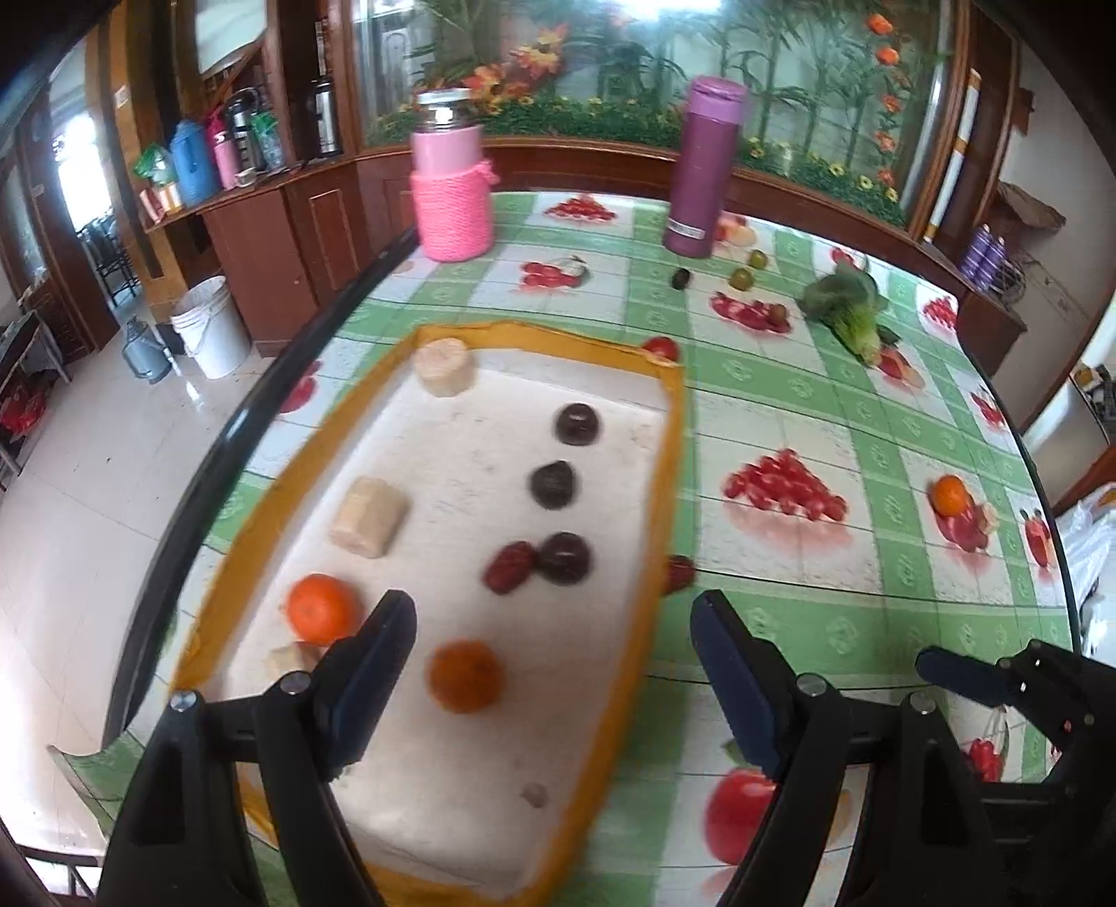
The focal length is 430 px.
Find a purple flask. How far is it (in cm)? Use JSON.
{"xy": [701, 167], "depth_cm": 33.6}
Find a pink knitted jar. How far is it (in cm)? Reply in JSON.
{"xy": [450, 203], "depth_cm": 33.7}
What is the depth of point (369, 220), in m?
1.13
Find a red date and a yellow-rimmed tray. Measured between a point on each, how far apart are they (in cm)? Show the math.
Red date: at (508, 567), depth ~ 19.6 cm
Yellow-rimmed tray: at (669, 446), depth ~ 20.9 cm
Difference across the image ~ 9.8 cm
Depth difference = 20.9 - 19.6 = 1.3 cm
Total distance = sqrt(difference across the image**2 + depth difference**2) = sqrt(9.8**2 + 1.3**2) = 9.9 cm
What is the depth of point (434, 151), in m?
0.29
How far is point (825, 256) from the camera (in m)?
0.44
